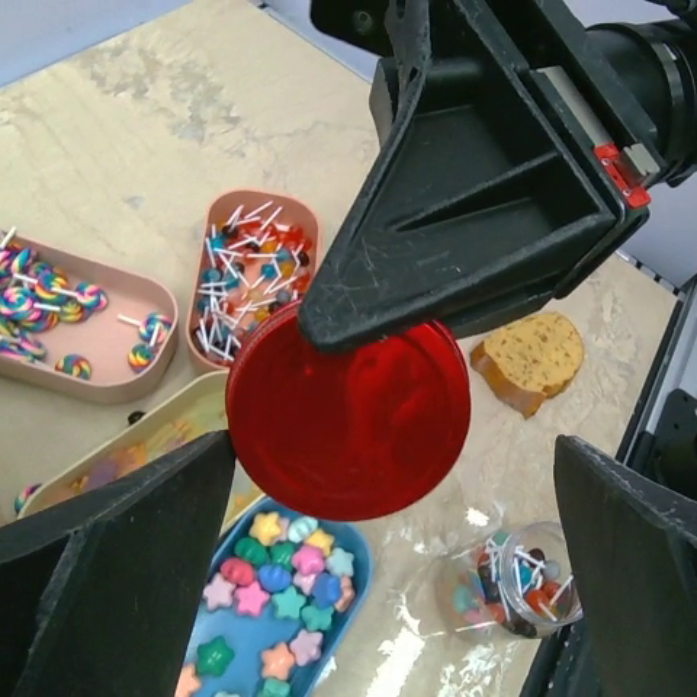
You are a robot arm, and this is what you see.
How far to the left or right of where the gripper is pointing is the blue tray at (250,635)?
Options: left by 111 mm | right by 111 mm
left by 111 mm
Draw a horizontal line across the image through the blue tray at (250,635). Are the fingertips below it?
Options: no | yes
no
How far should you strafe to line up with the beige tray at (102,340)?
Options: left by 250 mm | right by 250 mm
left by 250 mm
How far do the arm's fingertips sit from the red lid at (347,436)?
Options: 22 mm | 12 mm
12 mm
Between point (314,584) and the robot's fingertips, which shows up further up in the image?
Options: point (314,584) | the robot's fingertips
the robot's fingertips
